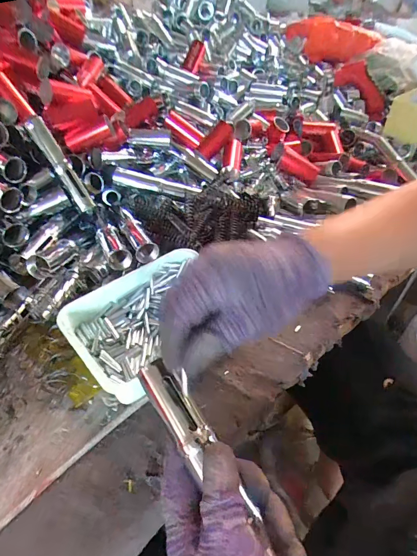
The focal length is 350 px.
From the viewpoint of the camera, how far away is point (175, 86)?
1.984ft

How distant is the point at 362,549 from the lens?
37.2 cm

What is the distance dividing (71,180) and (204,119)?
24.5 centimetres

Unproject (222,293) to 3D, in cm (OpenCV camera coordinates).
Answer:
(0.9, 0.9, 20.9)

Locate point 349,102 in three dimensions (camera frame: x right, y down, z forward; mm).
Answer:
(297, -369, 727)

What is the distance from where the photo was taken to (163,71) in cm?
61.7

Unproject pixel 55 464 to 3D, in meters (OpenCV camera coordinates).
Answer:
(-0.127, 0.154, 0.286)

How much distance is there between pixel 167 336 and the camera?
217 millimetres

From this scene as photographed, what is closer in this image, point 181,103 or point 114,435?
point 114,435

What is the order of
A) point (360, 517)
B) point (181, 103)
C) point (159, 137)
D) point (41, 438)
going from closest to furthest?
point (41, 438)
point (360, 517)
point (159, 137)
point (181, 103)

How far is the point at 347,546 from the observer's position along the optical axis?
1.249ft

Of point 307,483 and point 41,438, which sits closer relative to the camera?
point 41,438

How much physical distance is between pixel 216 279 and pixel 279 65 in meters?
0.693

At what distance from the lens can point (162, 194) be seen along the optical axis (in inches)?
19.58

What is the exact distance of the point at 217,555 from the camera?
0.184 meters

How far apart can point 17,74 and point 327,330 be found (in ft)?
1.812

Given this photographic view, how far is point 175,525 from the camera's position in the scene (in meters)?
0.214

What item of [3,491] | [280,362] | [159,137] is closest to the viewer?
[3,491]

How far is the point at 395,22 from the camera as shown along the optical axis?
1.504m

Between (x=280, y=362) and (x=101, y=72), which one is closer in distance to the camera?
(x=280, y=362)

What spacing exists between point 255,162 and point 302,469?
59.6cm

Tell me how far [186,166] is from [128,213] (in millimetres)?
141

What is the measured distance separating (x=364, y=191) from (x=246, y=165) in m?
0.179
